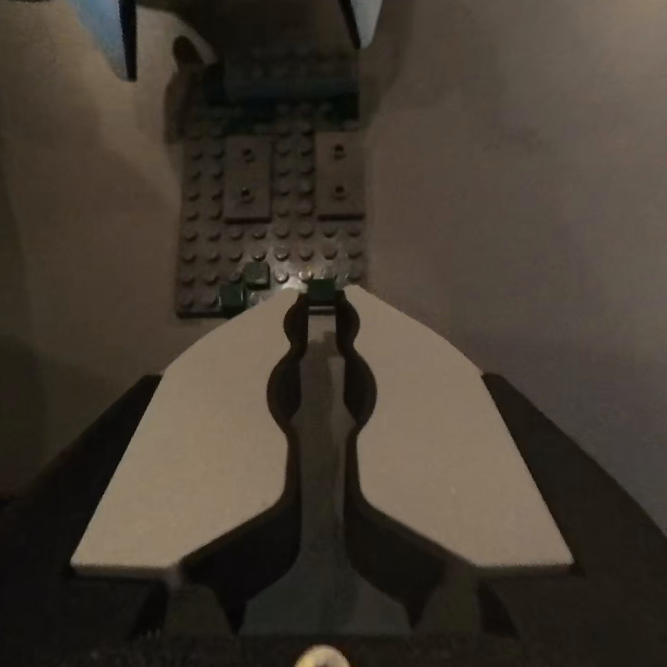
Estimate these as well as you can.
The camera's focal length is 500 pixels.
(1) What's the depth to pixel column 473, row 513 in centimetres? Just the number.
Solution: 7.1
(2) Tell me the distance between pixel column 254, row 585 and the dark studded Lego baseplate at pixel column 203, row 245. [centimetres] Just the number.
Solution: 12.6
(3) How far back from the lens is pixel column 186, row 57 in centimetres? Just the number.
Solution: 19.6
